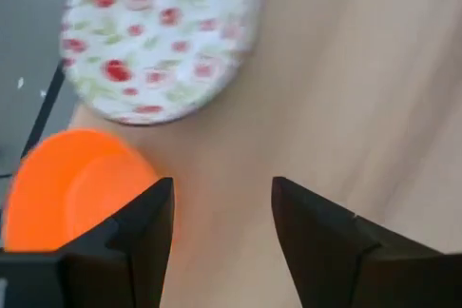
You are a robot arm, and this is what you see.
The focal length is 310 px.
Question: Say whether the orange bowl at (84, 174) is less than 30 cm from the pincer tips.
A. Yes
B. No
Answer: A. Yes

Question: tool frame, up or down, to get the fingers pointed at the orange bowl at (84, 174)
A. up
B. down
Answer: B. down

